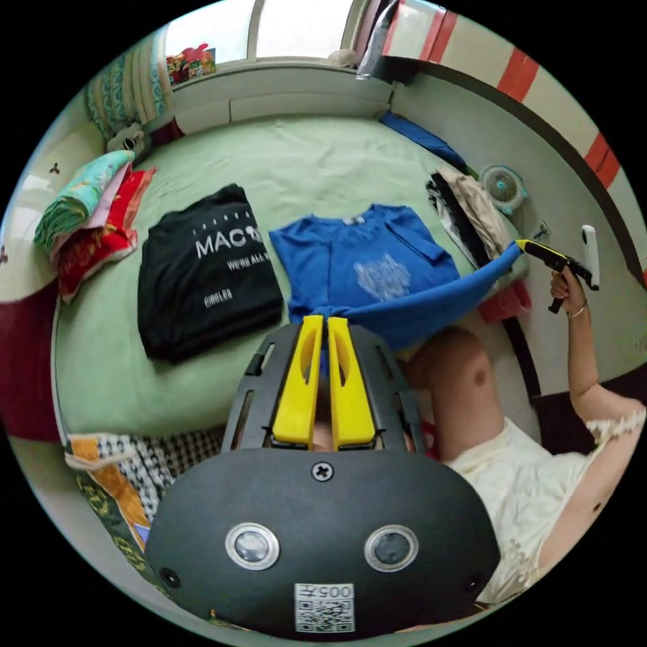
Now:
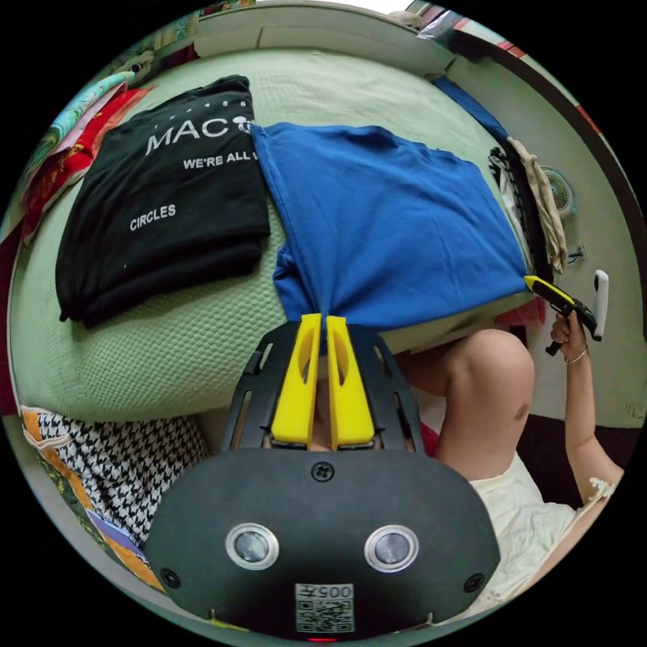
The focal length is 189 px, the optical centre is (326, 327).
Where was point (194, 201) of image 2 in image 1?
[240, 288]
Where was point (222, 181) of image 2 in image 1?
[253, 274]
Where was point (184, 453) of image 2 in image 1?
hidden
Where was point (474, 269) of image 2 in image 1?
[416, 290]
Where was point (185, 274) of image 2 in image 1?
[244, 327]
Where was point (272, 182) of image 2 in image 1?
[280, 271]
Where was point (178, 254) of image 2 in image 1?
[239, 317]
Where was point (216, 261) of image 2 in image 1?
[260, 318]
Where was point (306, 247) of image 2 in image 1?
[304, 305]
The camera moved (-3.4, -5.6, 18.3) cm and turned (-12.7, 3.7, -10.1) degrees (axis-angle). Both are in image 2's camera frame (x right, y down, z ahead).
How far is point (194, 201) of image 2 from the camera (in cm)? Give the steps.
In image 1: (240, 288)
Lens distortion: too large to triangulate
Depth by eye ≈ 15.5 cm
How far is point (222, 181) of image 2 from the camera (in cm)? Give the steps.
In image 1: (253, 274)
Lens distortion: too large to triangulate
Depth by eye ≈ 16.5 cm
